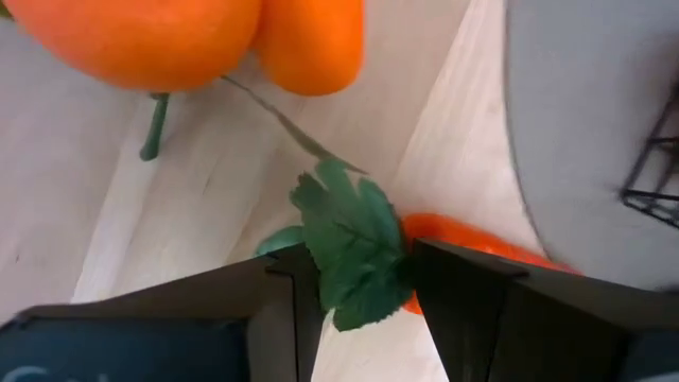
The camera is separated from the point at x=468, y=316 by 7.2 centimetres.
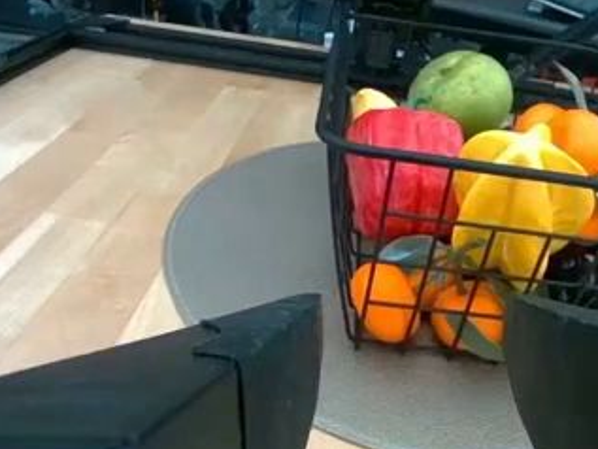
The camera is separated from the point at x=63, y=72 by 68.5 centimetres.
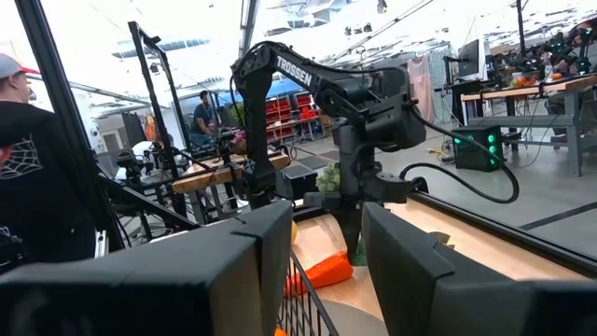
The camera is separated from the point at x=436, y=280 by 6.0 centimetres.
